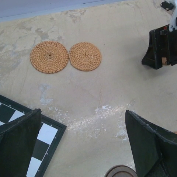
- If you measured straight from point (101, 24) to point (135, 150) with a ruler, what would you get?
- Roughly 46.1 cm in a straight line.
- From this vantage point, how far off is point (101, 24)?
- Around 48.9 cm.
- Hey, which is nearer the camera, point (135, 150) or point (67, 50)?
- That's point (135, 150).
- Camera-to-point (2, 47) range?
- Its depth is about 40.6 cm.
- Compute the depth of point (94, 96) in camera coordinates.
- Approximately 39.1 cm.
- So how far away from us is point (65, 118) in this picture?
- Maybe 35.9 cm.
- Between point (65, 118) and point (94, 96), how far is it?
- It comes to 9.7 cm.
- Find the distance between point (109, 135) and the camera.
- Somewhere near 35.9 cm.
